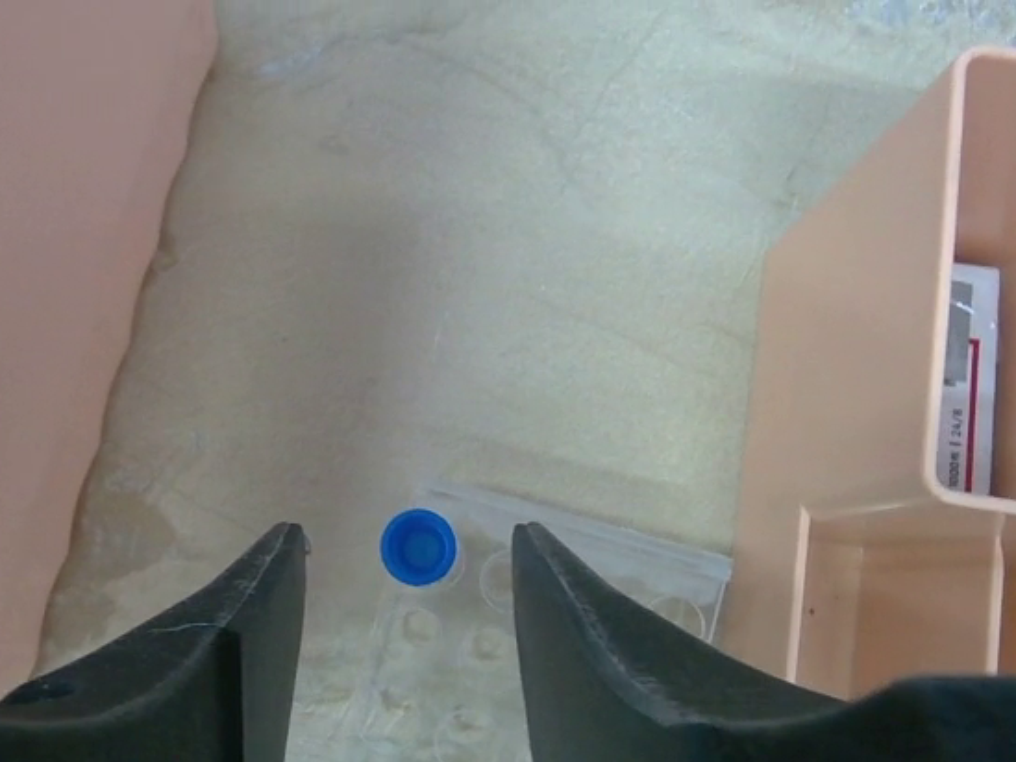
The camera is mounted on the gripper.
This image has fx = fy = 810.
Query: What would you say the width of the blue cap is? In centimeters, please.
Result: Roughly 1.3 centimetres
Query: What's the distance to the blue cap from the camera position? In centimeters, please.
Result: Roughly 13.7 centimetres
